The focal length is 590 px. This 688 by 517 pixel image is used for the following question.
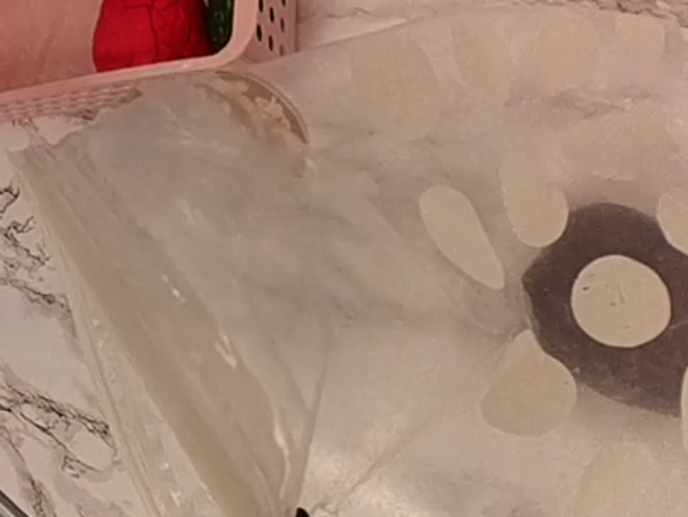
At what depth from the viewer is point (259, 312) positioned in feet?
1.002

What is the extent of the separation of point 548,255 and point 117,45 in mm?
233

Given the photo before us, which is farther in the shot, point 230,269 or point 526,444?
point 230,269

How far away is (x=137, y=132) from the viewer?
0.323 m

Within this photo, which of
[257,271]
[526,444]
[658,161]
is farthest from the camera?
[257,271]

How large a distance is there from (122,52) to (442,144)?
16.4cm

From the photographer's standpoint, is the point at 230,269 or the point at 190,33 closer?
the point at 190,33

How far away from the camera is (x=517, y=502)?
27.7 centimetres

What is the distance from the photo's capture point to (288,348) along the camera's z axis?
0.994 ft

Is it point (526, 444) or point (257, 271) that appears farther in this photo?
point (257, 271)

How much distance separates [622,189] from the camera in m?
0.258

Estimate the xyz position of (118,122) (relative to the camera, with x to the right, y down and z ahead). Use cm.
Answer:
(-13.4, -8.2, 32.9)

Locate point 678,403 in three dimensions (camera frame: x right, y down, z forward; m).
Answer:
(0.164, 0.069, 0.251)

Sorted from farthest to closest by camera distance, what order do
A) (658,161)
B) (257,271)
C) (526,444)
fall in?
(257,271), (526,444), (658,161)

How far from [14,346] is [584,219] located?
37.3 cm

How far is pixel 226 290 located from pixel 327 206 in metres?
0.069

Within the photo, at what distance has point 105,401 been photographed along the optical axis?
1.141ft

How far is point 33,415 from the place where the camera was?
0.370 metres

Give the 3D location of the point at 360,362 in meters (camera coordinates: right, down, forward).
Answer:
(0.009, 0.052, 0.297)

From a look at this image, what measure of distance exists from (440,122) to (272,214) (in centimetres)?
9.8

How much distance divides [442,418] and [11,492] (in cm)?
33.3

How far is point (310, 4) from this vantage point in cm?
30.1

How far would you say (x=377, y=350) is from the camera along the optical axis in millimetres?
295
